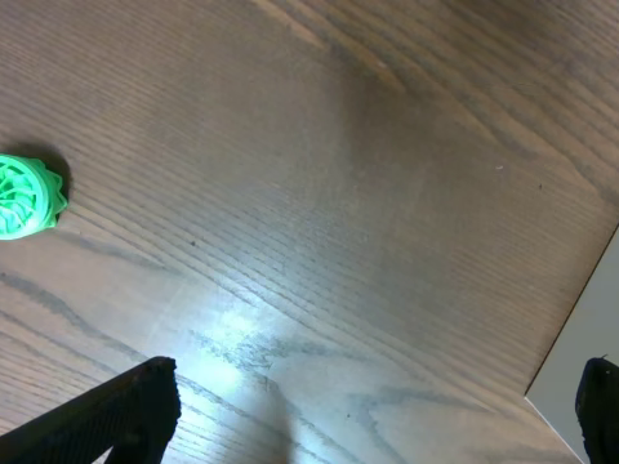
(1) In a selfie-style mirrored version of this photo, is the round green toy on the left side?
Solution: no
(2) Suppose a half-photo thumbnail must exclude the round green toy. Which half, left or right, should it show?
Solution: right
